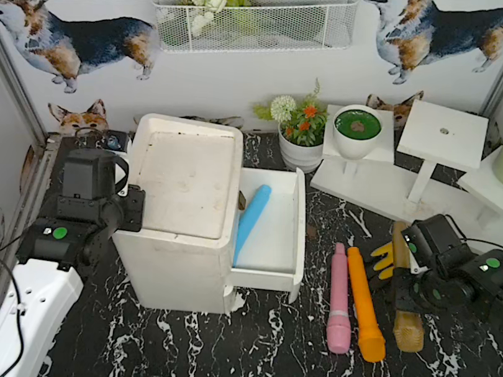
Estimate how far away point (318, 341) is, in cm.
88.6
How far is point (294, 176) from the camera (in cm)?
97.1
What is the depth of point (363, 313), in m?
0.894
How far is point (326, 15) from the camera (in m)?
0.872
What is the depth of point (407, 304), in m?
0.722
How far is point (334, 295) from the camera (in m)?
0.918
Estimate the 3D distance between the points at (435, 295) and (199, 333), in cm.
45.0
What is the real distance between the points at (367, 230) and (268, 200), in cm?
24.2
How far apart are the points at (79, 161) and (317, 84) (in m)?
0.672
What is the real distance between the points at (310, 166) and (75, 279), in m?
0.717
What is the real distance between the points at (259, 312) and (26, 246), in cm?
53.2
